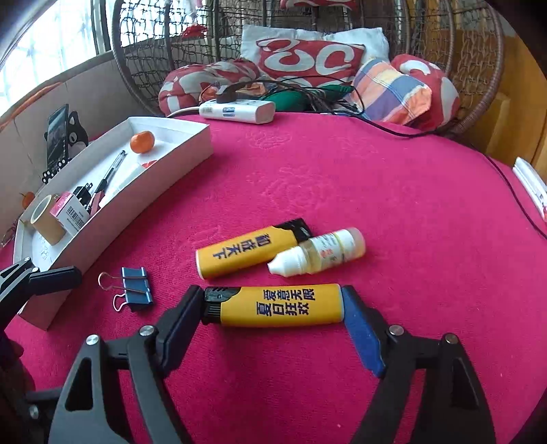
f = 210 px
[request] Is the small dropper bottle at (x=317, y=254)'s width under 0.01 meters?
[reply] no
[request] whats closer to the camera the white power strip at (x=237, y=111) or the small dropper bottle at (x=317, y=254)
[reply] the small dropper bottle
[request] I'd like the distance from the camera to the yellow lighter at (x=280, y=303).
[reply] around 10.7 centimeters
